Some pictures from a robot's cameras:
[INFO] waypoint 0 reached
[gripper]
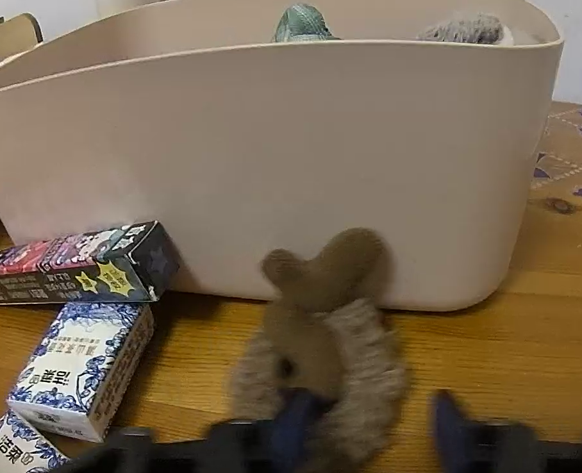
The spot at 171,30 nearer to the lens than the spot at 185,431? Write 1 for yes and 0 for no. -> 0
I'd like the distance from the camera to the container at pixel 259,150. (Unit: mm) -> around 156 millimetres
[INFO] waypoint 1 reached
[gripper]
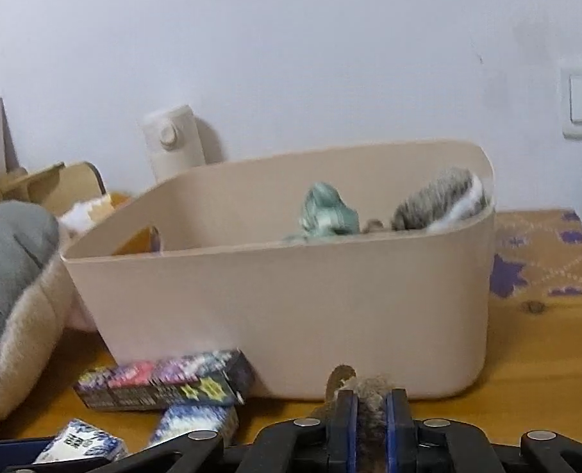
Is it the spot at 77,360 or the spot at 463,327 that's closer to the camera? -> the spot at 463,327
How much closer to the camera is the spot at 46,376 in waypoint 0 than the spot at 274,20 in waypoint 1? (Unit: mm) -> 346 millimetres
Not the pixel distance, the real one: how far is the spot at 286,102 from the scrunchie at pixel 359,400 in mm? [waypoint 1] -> around 475 millimetres
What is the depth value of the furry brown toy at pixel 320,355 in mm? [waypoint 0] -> around 150 millimetres
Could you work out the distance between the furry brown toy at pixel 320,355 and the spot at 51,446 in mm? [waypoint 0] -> around 104 millimetres
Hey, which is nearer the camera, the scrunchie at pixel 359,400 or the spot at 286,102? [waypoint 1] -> the scrunchie at pixel 359,400
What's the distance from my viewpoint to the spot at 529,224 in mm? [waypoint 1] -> around 473 millimetres
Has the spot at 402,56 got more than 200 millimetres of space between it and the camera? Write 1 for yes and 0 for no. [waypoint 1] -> 1
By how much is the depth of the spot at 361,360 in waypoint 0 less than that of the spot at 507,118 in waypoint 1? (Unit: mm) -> 327 millimetres
